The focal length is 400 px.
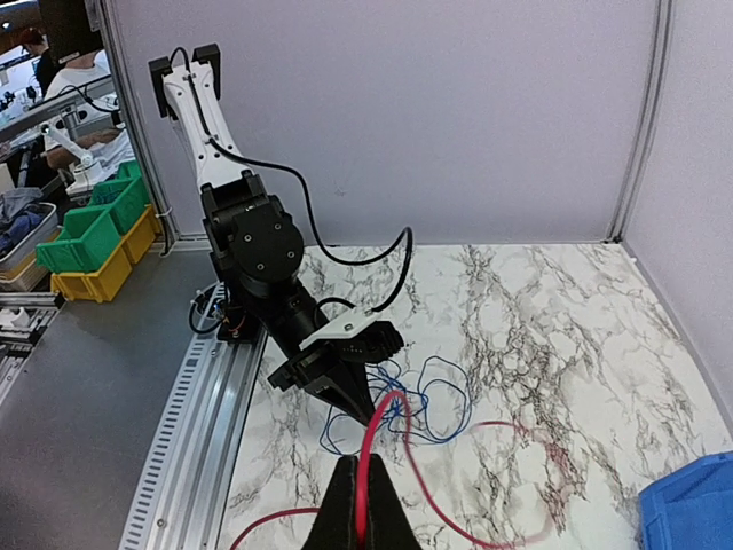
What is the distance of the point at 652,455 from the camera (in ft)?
1.240

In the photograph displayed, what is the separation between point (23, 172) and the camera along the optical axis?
8.088 ft

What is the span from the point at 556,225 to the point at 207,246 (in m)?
0.763

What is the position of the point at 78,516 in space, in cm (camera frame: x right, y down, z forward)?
(-36.7, 32.1, 36.2)

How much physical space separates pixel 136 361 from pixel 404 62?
67.7 centimetres

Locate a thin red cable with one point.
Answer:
(369,441)

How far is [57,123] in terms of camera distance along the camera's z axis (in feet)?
2.343

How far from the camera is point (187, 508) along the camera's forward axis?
0.388 metres

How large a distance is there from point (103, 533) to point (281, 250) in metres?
0.430

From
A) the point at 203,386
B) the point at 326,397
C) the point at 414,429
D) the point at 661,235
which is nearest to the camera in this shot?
the point at 326,397

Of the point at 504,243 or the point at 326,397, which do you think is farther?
the point at 504,243

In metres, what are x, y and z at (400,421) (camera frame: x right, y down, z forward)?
(0.055, 0.188, 0.475)

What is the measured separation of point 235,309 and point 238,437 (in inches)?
9.00

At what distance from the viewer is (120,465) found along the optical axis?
0.427 meters

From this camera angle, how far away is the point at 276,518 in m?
0.381

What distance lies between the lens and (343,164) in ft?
2.447

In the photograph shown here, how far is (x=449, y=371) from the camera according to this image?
0.529 meters

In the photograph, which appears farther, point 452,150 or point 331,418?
point 452,150
